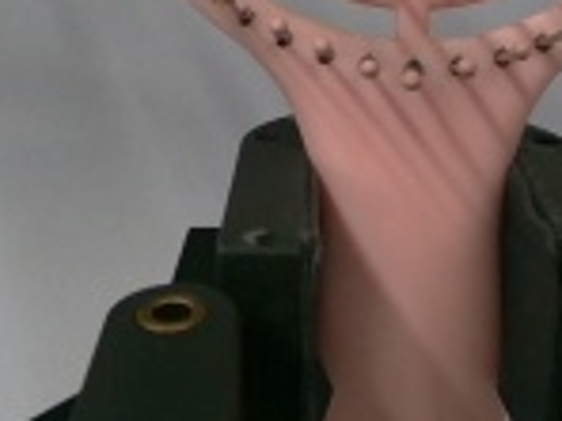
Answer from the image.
Measured from the camera, the spot at pixel (x=51, y=20) is 10 inches away.
Between the spot at pixel (x=522, y=47) and the spot at pixel (x=47, y=252), the nearer to the camera turns out to be the spot at pixel (x=522, y=47).
Of the spot at pixel (x=347, y=362) and the spot at pixel (x=20, y=115), nearest the camera position is the spot at pixel (x=347, y=362).
The range from the camera to the spot at pixel (x=393, y=195) is 3 inches.
